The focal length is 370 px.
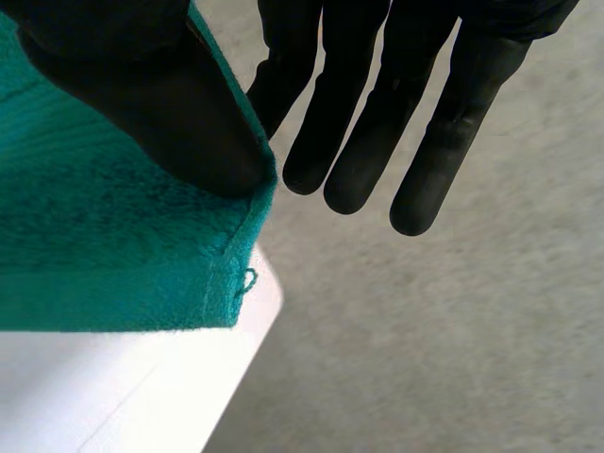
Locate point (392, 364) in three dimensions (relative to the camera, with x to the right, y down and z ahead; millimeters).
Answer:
(214, 323, 848)

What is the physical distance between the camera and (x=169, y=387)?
0.468 m

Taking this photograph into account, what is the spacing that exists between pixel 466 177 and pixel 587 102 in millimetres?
214

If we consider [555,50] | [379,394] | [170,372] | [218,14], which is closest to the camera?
[170,372]

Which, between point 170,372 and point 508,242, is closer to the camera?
point 170,372

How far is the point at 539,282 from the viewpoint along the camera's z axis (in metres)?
0.710

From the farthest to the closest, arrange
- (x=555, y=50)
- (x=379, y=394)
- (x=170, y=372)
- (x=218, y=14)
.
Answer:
1. (x=379, y=394)
2. (x=218, y=14)
3. (x=555, y=50)
4. (x=170, y=372)

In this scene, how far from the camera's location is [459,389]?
82.6cm

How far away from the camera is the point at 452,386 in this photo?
828mm

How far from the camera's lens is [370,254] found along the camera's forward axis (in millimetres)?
777

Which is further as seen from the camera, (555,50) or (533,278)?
(533,278)

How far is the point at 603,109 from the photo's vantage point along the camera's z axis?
0.599 meters

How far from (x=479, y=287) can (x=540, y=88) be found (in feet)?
1.239

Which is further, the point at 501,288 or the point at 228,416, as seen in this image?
the point at 228,416

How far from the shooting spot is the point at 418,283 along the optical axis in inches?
30.33

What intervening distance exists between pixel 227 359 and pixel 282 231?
0.309m

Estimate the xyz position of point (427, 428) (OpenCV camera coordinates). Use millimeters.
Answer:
(309, 491, 881)

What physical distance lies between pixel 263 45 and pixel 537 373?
33.91 inches

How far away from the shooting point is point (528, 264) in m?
0.704

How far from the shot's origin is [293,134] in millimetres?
738

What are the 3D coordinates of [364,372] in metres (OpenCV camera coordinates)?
(0.156, 0.351, 0.874)

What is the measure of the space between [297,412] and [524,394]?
53.4 cm

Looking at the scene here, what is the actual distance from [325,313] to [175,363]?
424 mm
